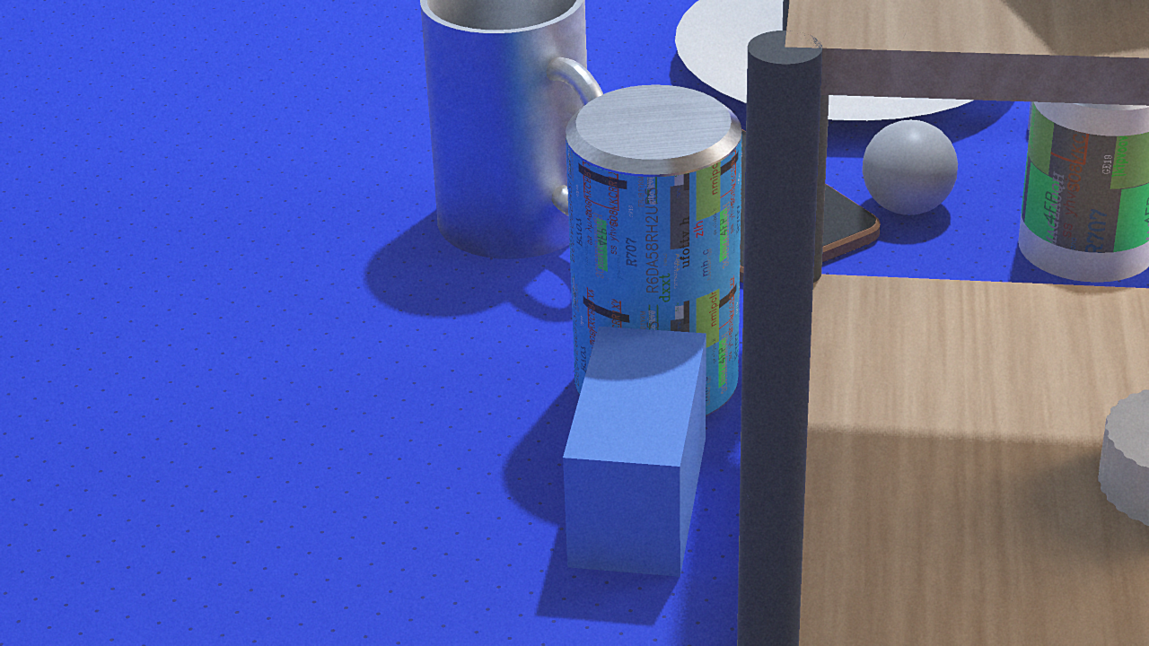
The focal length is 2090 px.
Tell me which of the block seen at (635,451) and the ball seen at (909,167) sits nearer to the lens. block
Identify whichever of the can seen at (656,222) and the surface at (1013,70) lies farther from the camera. can seen at (656,222)
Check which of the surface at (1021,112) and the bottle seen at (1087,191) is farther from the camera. surface at (1021,112)
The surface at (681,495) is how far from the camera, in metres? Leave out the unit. 0.737
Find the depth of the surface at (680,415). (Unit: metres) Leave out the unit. 0.748
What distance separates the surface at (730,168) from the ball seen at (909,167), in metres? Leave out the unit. 0.179
